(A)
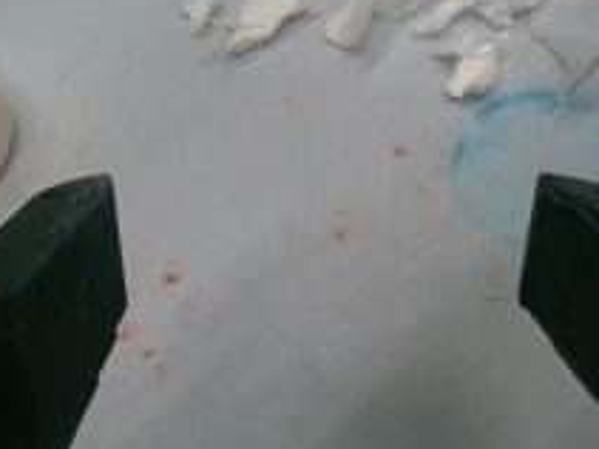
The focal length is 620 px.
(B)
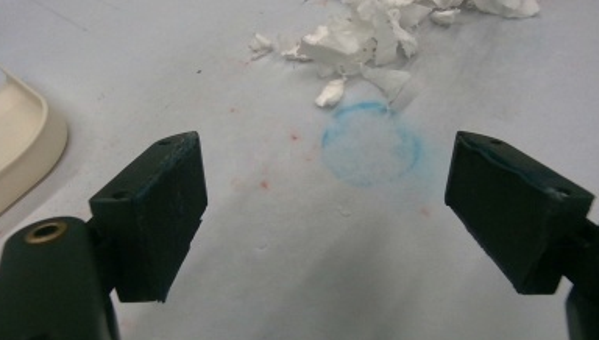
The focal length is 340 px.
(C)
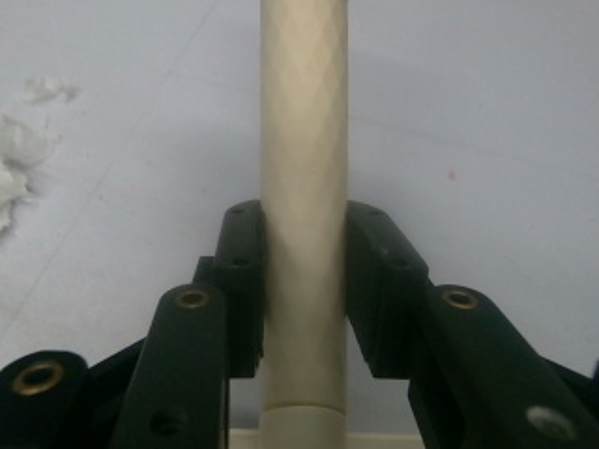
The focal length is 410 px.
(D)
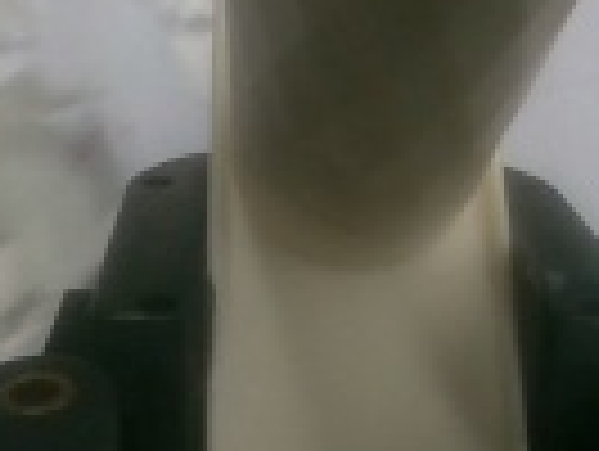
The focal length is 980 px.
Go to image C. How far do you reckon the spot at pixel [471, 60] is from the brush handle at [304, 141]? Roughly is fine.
0.14 meters
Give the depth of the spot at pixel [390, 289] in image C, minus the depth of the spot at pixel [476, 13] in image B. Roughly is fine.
-0.12 meters
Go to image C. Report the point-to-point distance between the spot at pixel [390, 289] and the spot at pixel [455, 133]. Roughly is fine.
0.12 meters
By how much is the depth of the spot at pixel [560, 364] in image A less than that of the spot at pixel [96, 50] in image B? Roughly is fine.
0.12 meters
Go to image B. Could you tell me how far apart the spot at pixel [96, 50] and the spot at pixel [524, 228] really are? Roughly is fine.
0.28 meters
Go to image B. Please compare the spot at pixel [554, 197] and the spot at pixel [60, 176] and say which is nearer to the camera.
The spot at pixel [554, 197]
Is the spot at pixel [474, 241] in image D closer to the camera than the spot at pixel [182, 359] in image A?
Yes
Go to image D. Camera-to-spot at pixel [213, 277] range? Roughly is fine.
0.09 meters
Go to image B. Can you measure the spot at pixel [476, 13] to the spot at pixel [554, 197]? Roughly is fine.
0.17 meters
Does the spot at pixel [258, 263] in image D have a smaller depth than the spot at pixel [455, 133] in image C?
Yes
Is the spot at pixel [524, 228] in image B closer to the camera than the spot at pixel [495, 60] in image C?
Yes
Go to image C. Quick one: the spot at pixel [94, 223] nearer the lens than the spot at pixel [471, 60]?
Yes
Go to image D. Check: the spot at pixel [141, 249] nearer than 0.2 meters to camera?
Yes
